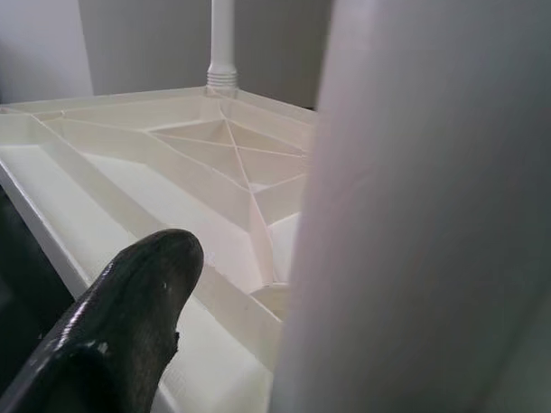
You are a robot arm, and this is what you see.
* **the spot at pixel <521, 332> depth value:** 7.3 cm
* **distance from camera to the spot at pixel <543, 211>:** 5.5 cm
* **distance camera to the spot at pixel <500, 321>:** 7.3 cm
